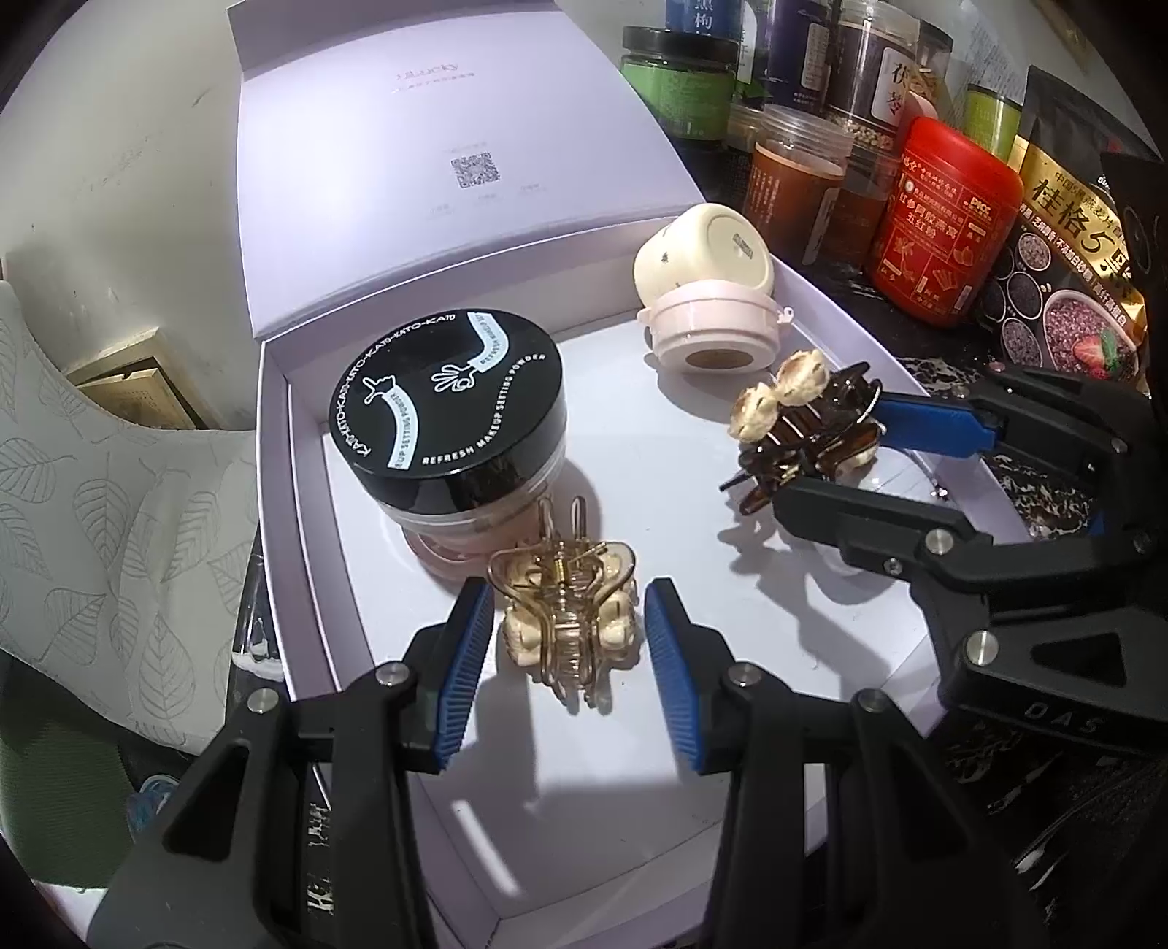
### What's the grasp width for the black-lidded jar at [447, 417] (m)?
0.059 m

### Estimate the camera's range to the black-lidded jar at [447, 417]. Report lengths in m.
0.110 m

